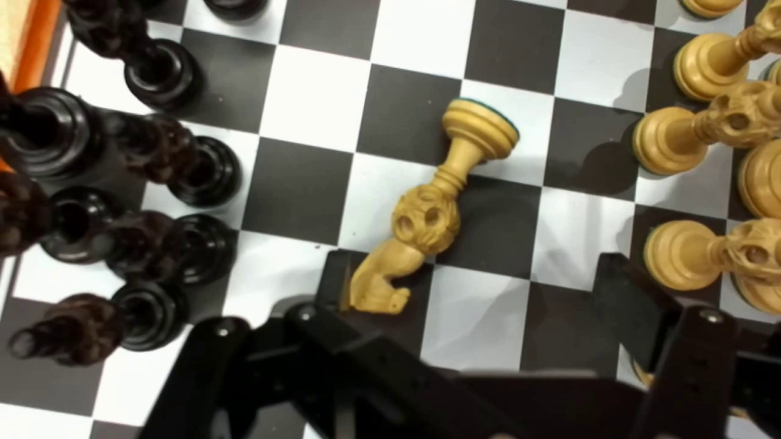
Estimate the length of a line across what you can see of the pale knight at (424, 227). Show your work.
True size ≈ 8.4 cm
Edges: (377, 312), (491, 107)
Apparent size = √((491 − 377)² + (312 − 107)²) = 235 px
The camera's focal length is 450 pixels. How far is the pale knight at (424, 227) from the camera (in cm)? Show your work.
Depth = focal length × true size / apparent size = 450 × 8.4 / 235 = 16.1 cm
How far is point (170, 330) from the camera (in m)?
0.166
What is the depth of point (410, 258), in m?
0.162
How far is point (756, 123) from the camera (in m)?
0.139
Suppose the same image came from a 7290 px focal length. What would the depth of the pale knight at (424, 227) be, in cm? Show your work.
Depth = focal length × true size / apparent size = 7290 × 8.4 / 235 = 260.6 cm
